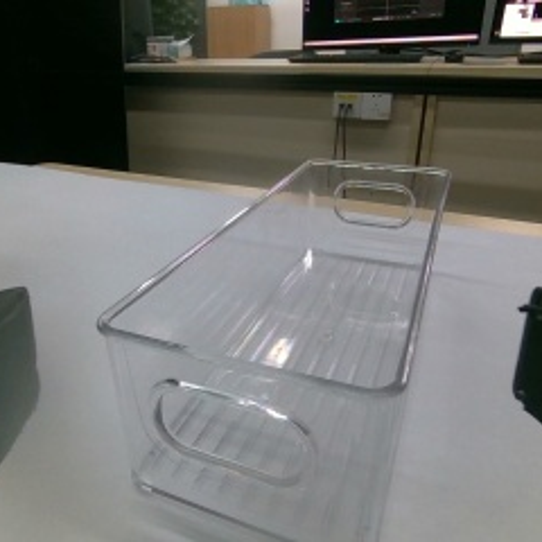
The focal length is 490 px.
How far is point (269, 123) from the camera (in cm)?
159.4
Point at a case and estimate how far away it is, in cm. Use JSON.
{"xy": [260, 337], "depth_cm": 28.4}
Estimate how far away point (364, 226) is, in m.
0.382
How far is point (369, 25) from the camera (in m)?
1.688
